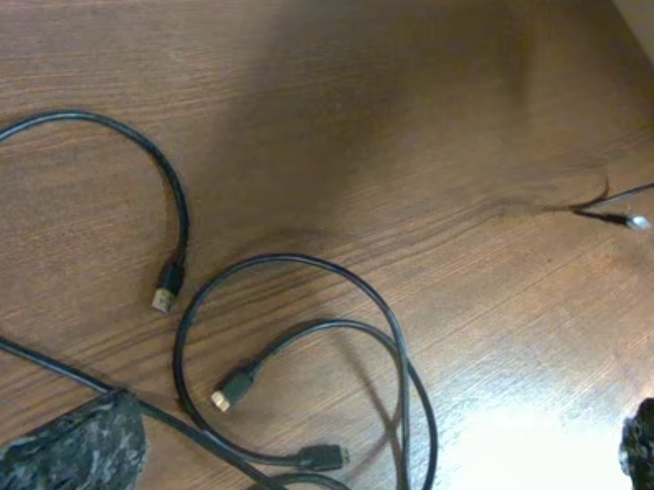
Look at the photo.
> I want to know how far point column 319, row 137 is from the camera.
0.463 meters
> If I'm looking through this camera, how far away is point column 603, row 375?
0.495 meters
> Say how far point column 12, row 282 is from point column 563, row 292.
0.455 meters
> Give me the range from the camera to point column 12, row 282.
0.339 meters
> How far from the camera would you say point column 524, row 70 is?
0.618 meters
